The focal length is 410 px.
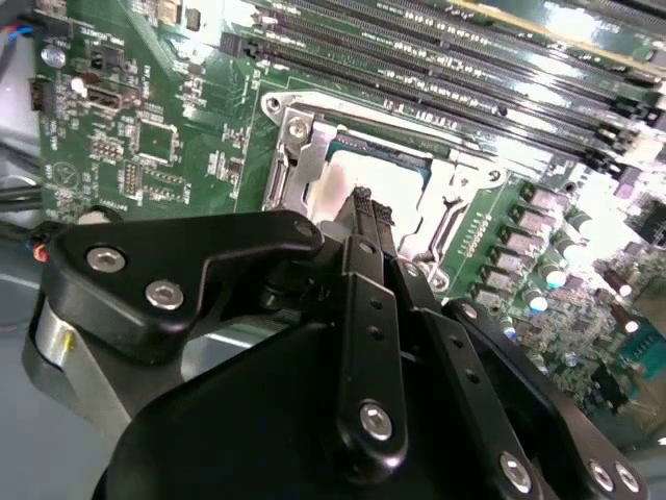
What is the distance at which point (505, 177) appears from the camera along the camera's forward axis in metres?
0.169

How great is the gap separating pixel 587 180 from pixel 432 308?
107 mm

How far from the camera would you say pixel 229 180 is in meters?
0.180

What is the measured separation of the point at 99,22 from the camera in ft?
0.505

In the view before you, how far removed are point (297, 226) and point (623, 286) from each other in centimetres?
15.3

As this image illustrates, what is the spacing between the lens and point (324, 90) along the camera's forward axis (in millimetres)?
158

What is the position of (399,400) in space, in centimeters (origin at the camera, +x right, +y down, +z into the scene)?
(1.1, 2.5, 6.8)

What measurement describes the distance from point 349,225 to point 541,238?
9.5 cm

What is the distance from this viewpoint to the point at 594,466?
0.255 ft

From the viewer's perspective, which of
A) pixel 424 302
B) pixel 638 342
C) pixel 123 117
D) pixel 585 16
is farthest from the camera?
pixel 638 342

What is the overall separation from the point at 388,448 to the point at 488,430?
0.022 m

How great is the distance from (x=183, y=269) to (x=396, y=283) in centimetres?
6.0

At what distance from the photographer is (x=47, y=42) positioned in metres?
0.158

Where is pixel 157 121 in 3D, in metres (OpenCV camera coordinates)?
(-0.072, -0.052, 0.170)

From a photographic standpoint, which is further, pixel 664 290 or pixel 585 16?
pixel 664 290

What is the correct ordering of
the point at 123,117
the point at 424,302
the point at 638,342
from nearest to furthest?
the point at 424,302, the point at 123,117, the point at 638,342

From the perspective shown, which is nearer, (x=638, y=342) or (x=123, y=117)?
(x=123, y=117)

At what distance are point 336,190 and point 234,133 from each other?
48 millimetres

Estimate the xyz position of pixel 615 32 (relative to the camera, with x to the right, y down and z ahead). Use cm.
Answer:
(9.9, -7.5, 14.2)

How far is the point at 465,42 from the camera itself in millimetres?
145

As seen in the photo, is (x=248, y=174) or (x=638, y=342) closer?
(x=248, y=174)

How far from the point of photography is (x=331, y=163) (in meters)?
0.165

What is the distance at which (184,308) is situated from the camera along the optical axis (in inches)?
2.79
